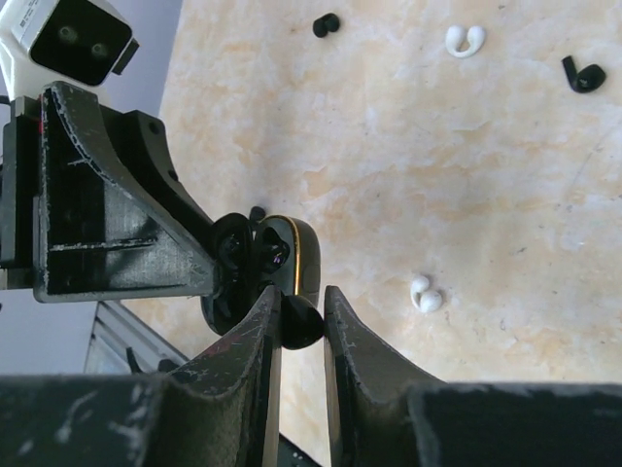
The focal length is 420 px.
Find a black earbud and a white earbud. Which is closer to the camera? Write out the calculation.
Black earbud: at (587, 80), depth ≈ 25.6 cm
White earbud: at (455, 34), depth ≈ 31.0 cm
Compare the depths: 25.6 < 31.0
Closer to the camera: black earbud
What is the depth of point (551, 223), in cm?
27.2
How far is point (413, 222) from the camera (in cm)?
33.5
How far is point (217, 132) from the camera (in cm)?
51.1
